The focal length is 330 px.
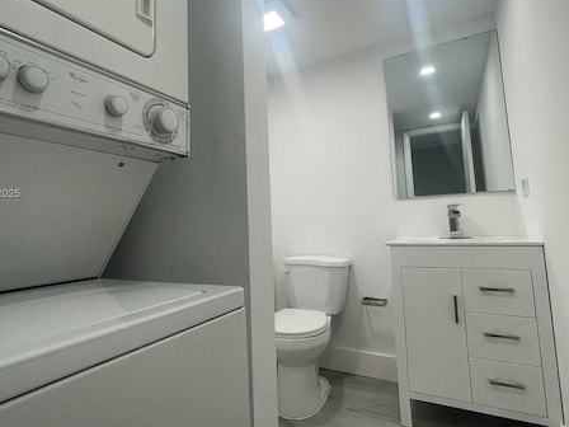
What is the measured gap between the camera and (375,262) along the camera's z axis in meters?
2.28

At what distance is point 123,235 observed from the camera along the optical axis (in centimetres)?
102

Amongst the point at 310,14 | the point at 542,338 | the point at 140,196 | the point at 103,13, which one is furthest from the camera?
the point at 310,14

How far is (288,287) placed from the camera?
2281mm

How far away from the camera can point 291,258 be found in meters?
2.32

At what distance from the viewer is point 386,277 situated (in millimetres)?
2249

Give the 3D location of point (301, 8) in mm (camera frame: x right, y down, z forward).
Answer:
(93, -1207, 1864)

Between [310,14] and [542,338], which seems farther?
[310,14]

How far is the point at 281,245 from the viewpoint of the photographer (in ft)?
8.50

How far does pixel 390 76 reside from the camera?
7.43ft

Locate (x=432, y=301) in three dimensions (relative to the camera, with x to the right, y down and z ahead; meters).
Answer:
(0.71, 0.42, 1.68)

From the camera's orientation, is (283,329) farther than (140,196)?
Yes

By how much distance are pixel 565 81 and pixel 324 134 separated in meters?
1.51

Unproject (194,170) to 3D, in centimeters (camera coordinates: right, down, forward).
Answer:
(-26, -12, 92)

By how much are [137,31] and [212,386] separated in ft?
2.29

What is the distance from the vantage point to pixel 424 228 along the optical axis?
7.12 feet

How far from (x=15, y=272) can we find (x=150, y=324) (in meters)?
0.42

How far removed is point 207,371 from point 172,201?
1.79ft

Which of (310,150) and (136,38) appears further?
(310,150)

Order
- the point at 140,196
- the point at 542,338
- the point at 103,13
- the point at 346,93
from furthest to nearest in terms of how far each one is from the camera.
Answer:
the point at 346,93
the point at 542,338
the point at 140,196
the point at 103,13

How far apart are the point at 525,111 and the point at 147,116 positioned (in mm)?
1713

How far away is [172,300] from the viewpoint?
0.56 meters

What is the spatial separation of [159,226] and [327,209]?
163 centimetres
